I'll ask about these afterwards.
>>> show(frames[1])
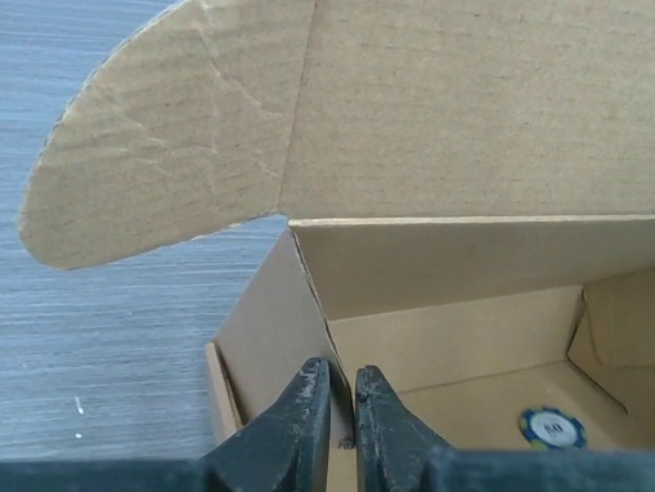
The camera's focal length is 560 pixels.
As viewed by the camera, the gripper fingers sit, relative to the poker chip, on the left.
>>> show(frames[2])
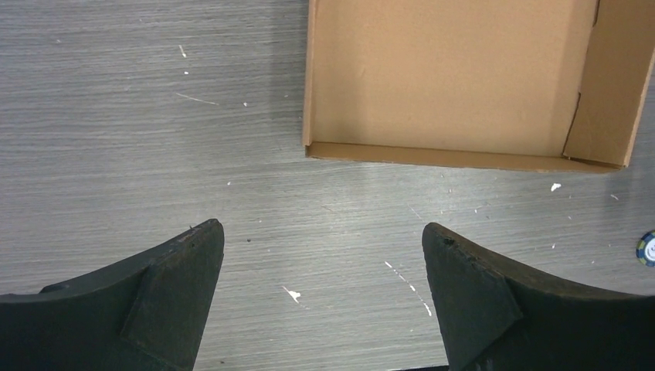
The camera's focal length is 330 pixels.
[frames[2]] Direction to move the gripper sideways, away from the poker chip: left.
